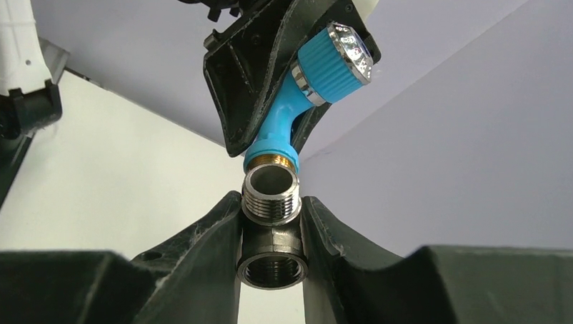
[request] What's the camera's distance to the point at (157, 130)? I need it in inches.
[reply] 29.1 in
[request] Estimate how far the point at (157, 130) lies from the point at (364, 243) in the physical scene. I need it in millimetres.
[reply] 742 mm
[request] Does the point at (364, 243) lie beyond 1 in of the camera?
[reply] Yes
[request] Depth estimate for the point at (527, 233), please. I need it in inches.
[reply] 22.9 in
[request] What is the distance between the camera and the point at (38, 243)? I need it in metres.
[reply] 0.435 m
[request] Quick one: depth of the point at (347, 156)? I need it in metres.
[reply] 0.986 m
